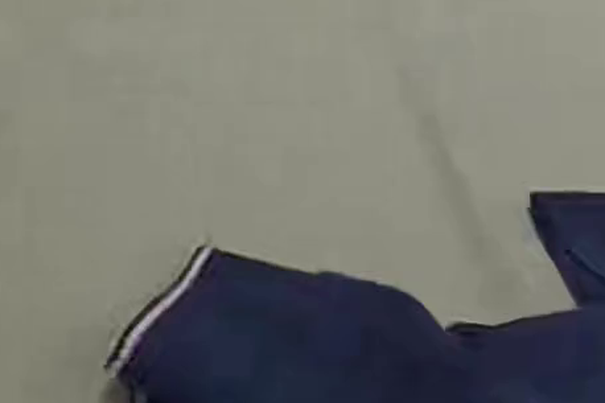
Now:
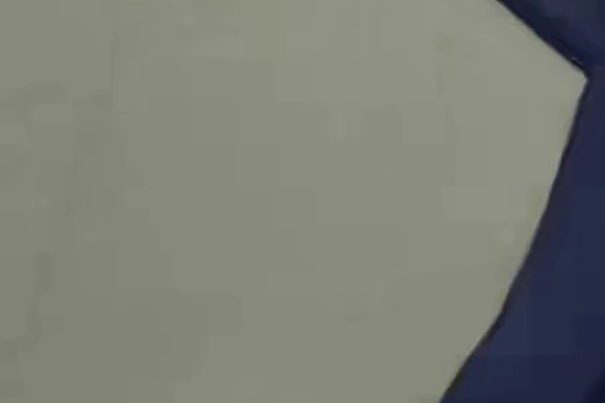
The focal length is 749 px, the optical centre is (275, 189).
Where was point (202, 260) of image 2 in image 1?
[17, 369]
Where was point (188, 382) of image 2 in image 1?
out of view
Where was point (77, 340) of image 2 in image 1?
out of view
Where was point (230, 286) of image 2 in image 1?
[39, 399]
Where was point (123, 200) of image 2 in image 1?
out of view
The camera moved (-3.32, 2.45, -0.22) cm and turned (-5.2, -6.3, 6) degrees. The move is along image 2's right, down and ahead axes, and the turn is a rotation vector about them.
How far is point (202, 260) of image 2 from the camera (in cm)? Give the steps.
In image 1: (17, 369)
Lens distortion: too large to triangulate
Depth by eye ≈ 28.6 cm
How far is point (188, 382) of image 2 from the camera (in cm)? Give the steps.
In image 1: out of view, so can't triangulate
Depth by eye ≈ 24.5 cm
